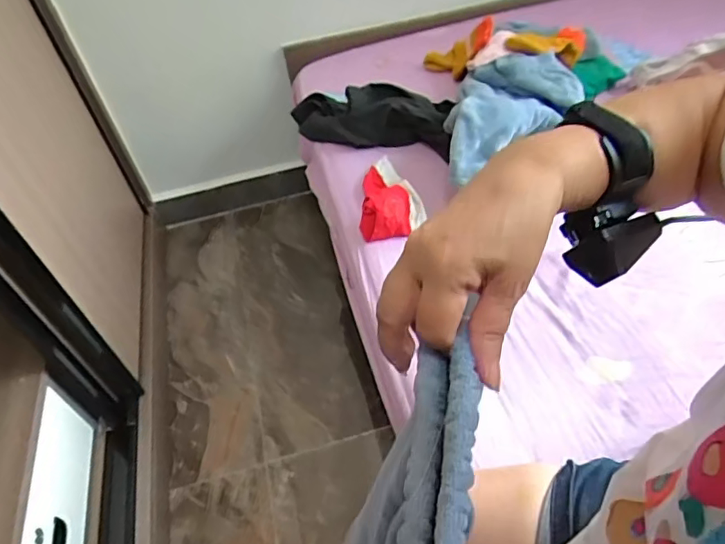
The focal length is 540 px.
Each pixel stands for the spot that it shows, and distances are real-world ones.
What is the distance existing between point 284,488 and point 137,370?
0.37 m

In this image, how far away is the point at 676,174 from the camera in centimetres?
33.8

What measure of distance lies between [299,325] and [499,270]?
107.1 cm

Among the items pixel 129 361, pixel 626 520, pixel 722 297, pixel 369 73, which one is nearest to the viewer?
pixel 626 520

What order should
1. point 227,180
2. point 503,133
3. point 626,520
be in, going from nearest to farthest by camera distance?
point 626,520, point 503,133, point 227,180

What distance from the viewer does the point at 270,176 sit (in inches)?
61.76

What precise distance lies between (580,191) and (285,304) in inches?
43.79

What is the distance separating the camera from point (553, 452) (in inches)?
24.39

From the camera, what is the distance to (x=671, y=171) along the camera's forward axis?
1.104ft

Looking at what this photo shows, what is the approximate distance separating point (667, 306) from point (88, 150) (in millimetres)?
1151

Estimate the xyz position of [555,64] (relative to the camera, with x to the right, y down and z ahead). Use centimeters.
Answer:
(37.1, -40.0, 103.6)

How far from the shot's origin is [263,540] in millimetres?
979

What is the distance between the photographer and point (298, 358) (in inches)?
48.69

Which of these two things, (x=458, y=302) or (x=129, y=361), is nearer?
(x=458, y=302)

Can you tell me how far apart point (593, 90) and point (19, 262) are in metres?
1.06

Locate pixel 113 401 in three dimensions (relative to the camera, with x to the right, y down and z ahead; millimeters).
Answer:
(-467, 242, 1024)

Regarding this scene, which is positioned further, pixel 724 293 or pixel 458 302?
pixel 724 293

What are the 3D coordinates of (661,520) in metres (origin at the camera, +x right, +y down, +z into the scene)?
(0.154, 0.128, 0.277)

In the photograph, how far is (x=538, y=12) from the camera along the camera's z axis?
143.5 centimetres

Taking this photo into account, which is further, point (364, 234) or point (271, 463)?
point (271, 463)

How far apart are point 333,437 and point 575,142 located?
906 mm

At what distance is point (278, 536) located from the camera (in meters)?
0.98

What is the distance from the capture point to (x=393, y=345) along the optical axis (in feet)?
0.99
